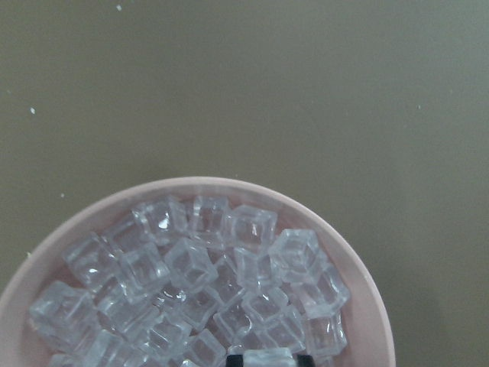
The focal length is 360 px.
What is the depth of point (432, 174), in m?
0.296
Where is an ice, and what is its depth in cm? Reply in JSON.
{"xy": [63, 313], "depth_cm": 18.3}
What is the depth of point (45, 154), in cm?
24.9
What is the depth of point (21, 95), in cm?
24.7
